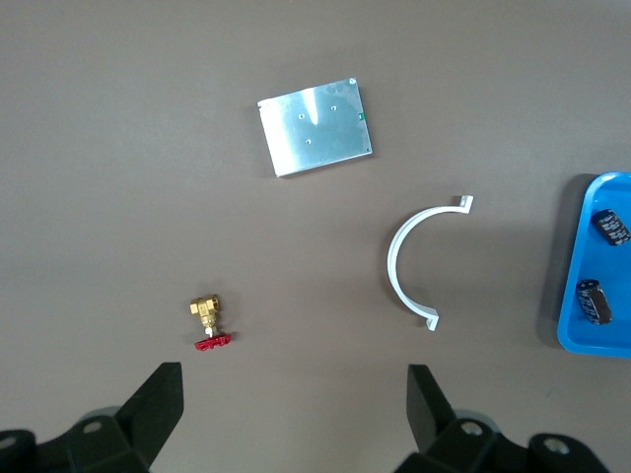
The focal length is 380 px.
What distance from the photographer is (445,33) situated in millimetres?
515

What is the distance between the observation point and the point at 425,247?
0.559 meters

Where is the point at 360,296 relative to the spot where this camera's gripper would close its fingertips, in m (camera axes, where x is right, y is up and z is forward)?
(0.072, -0.020, 0.404)

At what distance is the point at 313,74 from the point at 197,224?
10.41 inches

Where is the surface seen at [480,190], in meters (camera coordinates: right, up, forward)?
(0.233, 0.072, 0.547)

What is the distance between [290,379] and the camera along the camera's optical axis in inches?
23.10

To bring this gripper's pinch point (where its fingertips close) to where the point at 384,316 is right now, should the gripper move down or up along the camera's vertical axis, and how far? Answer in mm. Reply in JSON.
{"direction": "down", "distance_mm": 52}

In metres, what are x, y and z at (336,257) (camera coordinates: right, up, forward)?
(0.026, -0.025, 0.559)

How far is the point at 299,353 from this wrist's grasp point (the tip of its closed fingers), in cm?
43.1

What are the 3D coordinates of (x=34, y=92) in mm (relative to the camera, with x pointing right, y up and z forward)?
(-389, 203, 518)

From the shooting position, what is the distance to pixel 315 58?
518 mm

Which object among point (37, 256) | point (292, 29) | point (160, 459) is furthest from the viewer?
point (160, 459)

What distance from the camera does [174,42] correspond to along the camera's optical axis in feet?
1.678

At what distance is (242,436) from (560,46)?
0.736 m

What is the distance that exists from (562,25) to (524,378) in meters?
0.515

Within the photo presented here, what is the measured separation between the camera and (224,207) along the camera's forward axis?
546 millimetres

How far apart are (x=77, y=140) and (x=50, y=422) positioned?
0.435 metres

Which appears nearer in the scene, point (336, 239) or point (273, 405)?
point (336, 239)

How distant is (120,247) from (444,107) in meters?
0.502

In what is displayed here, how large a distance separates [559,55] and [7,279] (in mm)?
848

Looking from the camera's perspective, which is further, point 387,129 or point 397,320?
point 397,320

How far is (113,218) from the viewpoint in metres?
0.546

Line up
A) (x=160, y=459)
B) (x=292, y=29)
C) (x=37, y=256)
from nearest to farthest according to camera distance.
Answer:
(x=292, y=29)
(x=37, y=256)
(x=160, y=459)

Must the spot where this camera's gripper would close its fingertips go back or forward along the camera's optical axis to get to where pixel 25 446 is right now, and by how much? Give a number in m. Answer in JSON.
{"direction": "back", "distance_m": 0.066}

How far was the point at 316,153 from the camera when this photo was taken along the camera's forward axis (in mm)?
501

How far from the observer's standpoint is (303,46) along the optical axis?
51.5 centimetres

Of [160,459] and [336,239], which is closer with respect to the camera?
[336,239]
